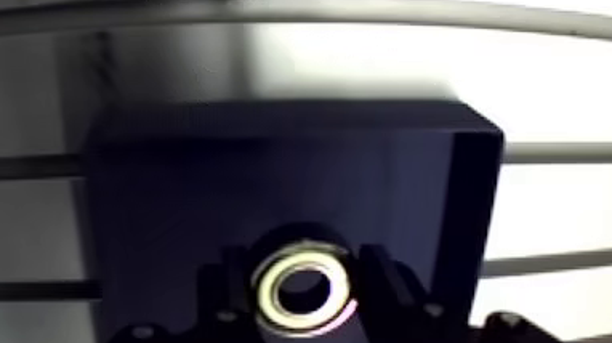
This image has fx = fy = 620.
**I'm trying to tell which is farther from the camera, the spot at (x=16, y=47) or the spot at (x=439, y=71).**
The spot at (x=439, y=71).

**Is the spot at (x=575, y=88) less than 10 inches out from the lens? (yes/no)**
Yes.

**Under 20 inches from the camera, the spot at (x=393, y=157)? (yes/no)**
Yes.

